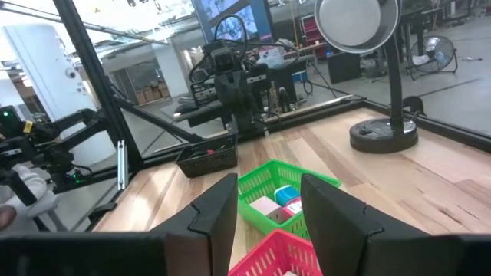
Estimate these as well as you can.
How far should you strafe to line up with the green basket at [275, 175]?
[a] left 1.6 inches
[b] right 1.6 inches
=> [b] right 1.6 inches
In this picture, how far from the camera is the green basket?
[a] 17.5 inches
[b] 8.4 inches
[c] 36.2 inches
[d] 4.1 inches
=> [a] 17.5 inches
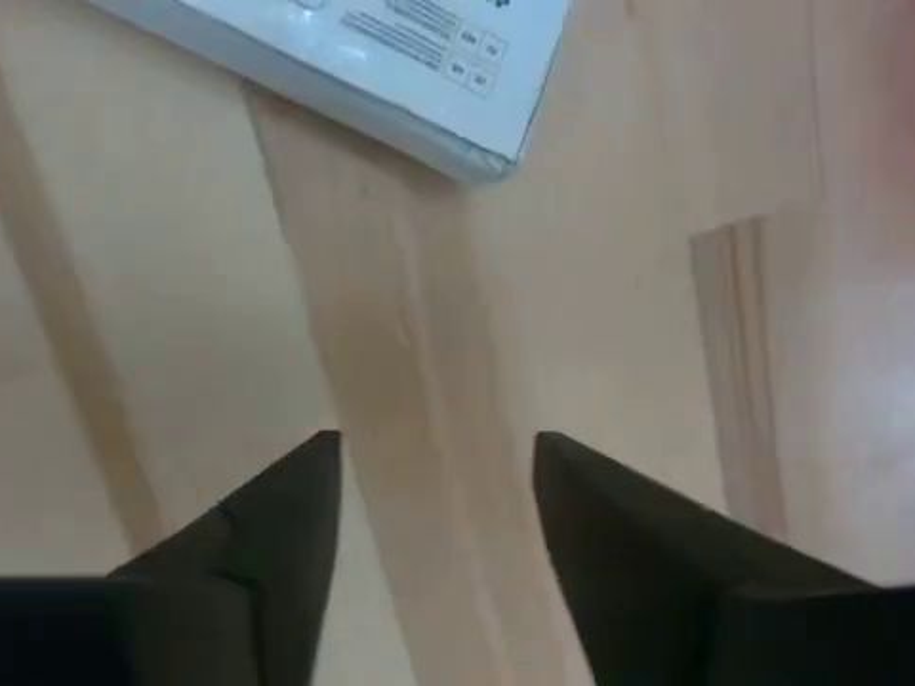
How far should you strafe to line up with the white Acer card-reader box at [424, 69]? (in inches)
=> left 0.1 inches
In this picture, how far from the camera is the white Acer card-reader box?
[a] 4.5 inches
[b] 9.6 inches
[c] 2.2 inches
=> [a] 4.5 inches
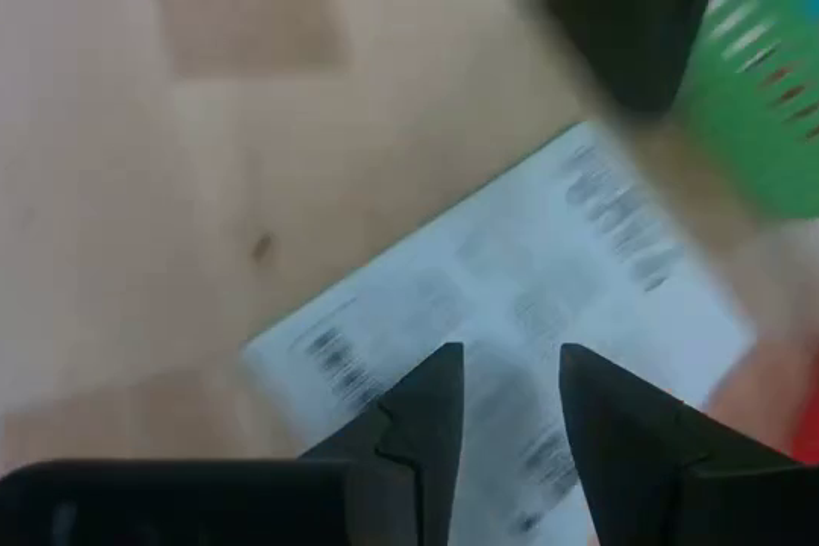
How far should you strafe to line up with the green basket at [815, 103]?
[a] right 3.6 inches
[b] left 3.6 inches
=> [a] right 3.6 inches
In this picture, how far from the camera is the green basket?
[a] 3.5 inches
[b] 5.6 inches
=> [b] 5.6 inches
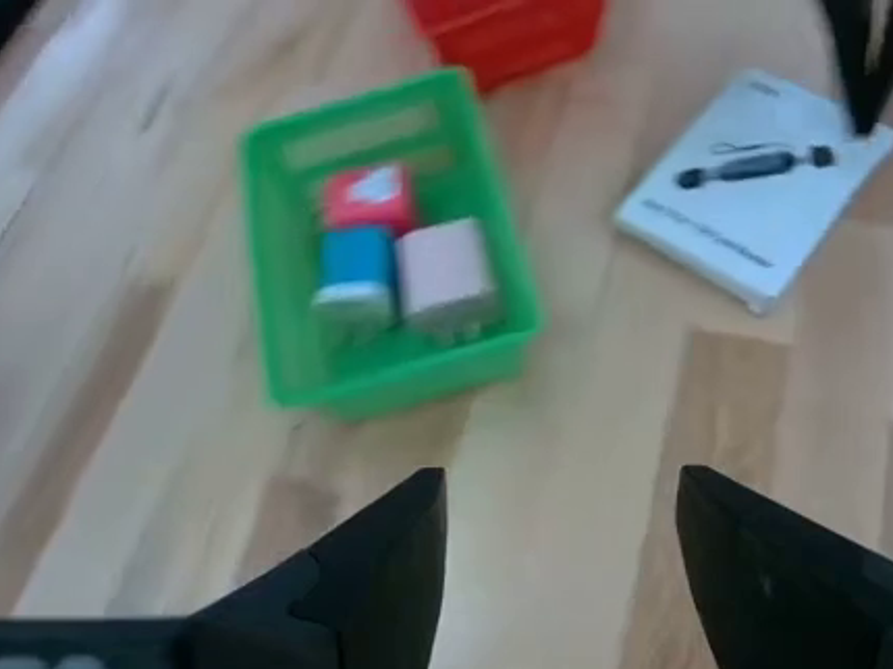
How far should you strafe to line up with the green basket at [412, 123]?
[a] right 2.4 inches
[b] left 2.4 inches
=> [b] left 2.4 inches
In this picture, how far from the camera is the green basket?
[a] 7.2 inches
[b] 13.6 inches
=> [b] 13.6 inches
